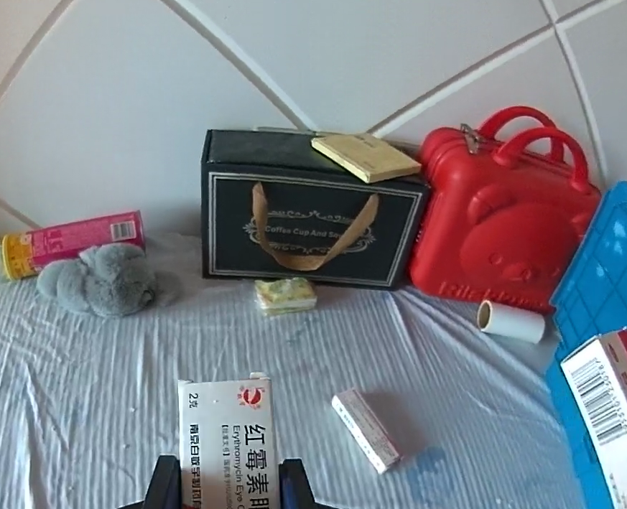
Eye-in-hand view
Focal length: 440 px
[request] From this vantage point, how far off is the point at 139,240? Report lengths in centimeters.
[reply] 60.2 cm.
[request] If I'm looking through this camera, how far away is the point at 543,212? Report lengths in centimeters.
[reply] 54.2 cm.
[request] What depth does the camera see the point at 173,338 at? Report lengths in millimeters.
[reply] 525 mm.
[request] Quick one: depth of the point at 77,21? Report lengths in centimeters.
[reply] 47.6 cm.
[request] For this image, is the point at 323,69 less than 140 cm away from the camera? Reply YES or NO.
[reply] YES.
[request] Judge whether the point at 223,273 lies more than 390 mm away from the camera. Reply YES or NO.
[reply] YES.
